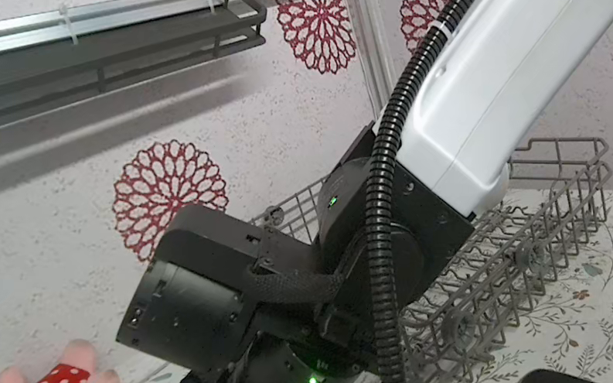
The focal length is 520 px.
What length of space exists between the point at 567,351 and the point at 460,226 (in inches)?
12.47

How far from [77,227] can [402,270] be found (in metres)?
0.570

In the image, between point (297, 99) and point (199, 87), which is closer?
point (199, 87)

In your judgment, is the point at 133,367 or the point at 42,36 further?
the point at 133,367

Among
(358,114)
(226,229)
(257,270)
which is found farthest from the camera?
(358,114)

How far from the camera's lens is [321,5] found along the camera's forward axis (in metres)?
0.943

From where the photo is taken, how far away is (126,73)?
638mm

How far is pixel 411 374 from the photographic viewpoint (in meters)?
0.521

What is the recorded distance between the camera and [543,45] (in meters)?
0.227

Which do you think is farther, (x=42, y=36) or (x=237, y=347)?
(x=42, y=36)

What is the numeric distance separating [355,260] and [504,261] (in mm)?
430

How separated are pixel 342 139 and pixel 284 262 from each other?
2.406 ft

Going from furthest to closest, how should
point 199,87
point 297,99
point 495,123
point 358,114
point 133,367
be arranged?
1. point 358,114
2. point 297,99
3. point 199,87
4. point 133,367
5. point 495,123

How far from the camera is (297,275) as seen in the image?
25.6 centimetres

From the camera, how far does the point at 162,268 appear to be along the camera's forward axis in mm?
261

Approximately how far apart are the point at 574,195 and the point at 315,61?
0.492m

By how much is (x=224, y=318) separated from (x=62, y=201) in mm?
507

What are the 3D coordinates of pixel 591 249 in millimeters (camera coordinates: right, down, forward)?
(359, 69, 606)

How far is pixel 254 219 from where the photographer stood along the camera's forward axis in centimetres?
85.6

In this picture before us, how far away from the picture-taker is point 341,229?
245 millimetres

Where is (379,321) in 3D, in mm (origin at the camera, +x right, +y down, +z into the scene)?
(32, 52, 221)

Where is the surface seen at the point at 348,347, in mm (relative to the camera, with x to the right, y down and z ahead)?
(22, 73, 260)

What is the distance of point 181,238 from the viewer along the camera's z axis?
26.1 cm
